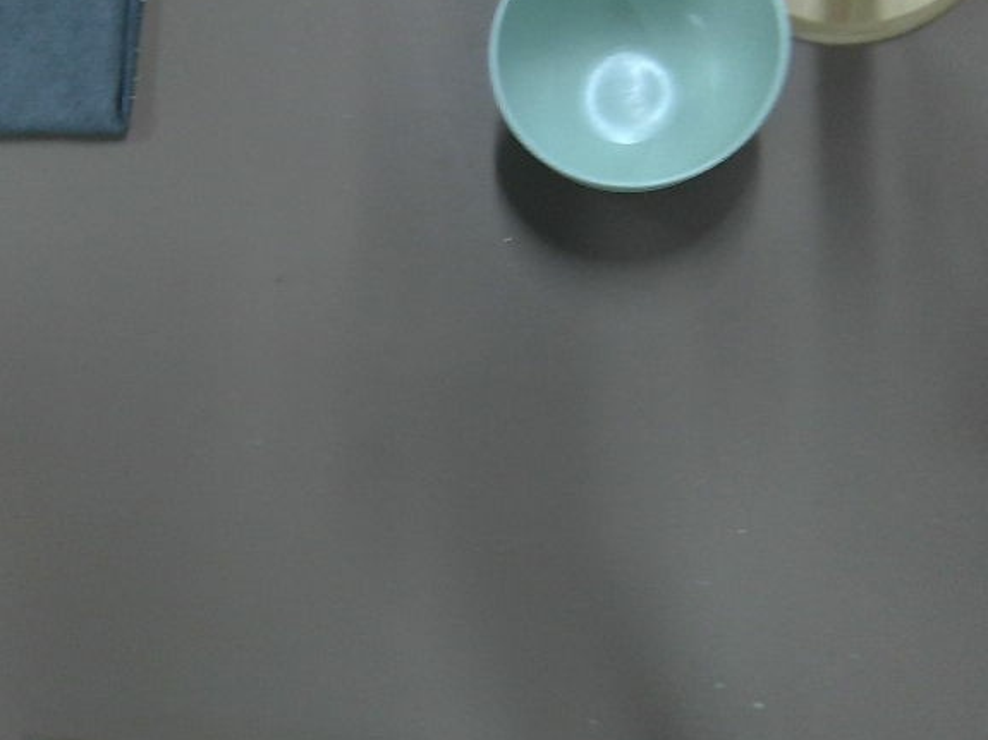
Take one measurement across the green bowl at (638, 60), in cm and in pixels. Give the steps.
Actual size ≈ 13.4 cm
Opposite edges: (490, 69), (786, 69)
Apparent size = 786 − 490 = 296 px
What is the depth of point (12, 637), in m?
0.465
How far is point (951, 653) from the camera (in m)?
0.371
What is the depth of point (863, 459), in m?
0.386
